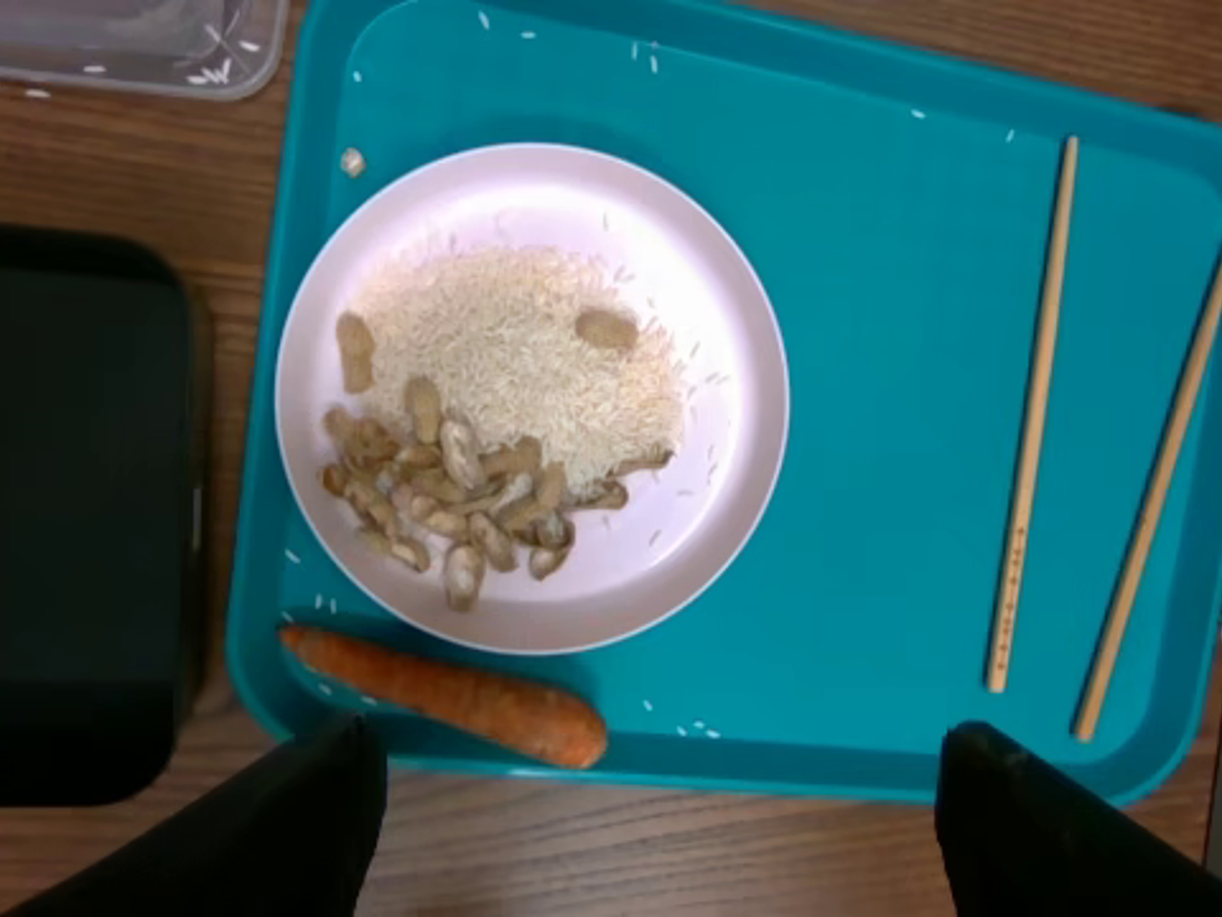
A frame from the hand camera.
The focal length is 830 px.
<question>Seen from the wrist camera, is moving the teal tray located at (861, 151) toward the orange carrot a move to the right or to the left?</question>
<answer>left</answer>
<question>For the teal tray located at (861, 151) to end up at the round plate located at (523, 192), does it shift right or left?</question>
<answer>left</answer>
<question>With the gripper camera view in mind, would the round plate located at (523, 192) be narrower than 11 cm? Yes or no?</question>
<answer>no</answer>
<question>in the photo, does the orange carrot have to go down or up to get to the teal tray located at (861, 151)?</question>
<answer>up</answer>
<question>To head to the orange carrot, should the round plate located at (523, 192) move down or up in the image?</question>
<answer>down</answer>
